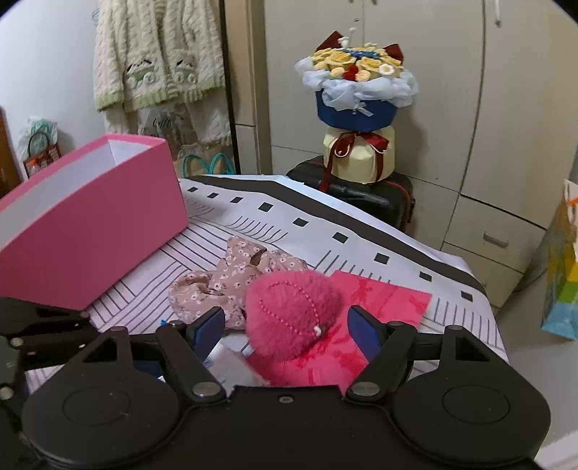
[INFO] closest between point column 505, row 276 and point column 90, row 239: Point column 90, row 239.
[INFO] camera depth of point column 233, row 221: 13 inches.
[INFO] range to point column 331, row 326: 7 inches.
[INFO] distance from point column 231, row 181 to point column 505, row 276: 38 inches.
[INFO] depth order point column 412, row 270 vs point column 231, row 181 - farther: Point column 231, row 181.
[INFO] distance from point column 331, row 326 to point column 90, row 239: 9 inches.
